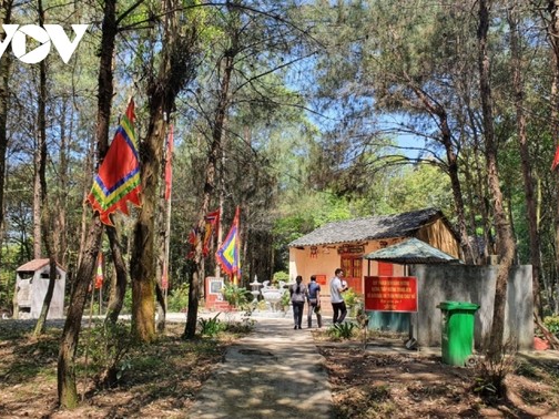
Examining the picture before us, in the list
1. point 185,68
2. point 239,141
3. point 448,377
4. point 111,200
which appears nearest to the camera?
point 111,200

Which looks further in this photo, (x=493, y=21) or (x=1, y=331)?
(x=493, y=21)

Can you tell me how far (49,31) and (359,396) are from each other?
5848 millimetres

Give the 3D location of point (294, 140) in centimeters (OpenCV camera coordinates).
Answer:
(91, -417, 3196)

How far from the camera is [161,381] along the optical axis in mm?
7442

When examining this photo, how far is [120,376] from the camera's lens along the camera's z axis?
715cm

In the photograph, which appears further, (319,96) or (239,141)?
(239,141)

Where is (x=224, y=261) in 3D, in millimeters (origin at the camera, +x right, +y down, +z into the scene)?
(-2138, 2013, 20824)

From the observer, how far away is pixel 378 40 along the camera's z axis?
15329 millimetres

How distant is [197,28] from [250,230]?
25074 mm

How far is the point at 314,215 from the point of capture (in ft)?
124

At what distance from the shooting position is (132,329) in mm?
9576

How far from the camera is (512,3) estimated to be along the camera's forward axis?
36.6ft

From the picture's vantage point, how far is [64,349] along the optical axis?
604 centimetres

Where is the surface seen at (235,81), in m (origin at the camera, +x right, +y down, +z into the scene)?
(-1.21, -3.54, 14.72)

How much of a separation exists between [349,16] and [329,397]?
10.3m

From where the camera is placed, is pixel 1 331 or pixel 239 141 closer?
pixel 1 331

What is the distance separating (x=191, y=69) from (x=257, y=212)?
23.8 meters

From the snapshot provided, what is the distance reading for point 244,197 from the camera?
31.8 metres

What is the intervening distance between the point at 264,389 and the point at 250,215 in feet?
88.2

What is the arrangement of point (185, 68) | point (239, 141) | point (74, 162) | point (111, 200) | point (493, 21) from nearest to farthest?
point (111, 200), point (185, 68), point (493, 21), point (239, 141), point (74, 162)

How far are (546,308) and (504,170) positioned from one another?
9416mm

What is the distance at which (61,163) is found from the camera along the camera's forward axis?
2905cm
